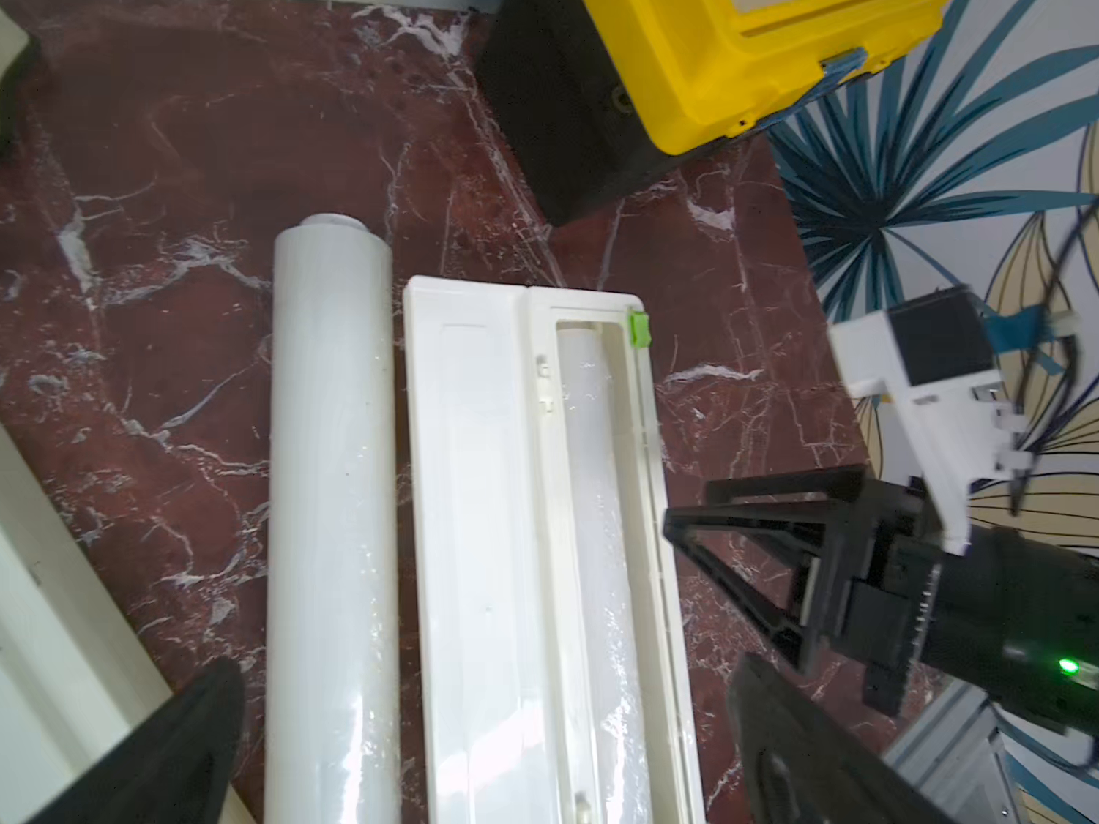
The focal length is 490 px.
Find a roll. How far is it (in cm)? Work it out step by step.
Pixel: (332, 557)
Edges: (269, 525), (395, 525)
Size in pixels = 395 − 269 = 126 px
Actual size ≈ 6.3 cm
Distance from the camera = focal length × actual size ÷ size in pixels = 490 × 6.3 ÷ 126 = 24.5 cm
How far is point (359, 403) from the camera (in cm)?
26.5
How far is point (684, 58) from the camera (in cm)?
25.9
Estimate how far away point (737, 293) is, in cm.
49.2
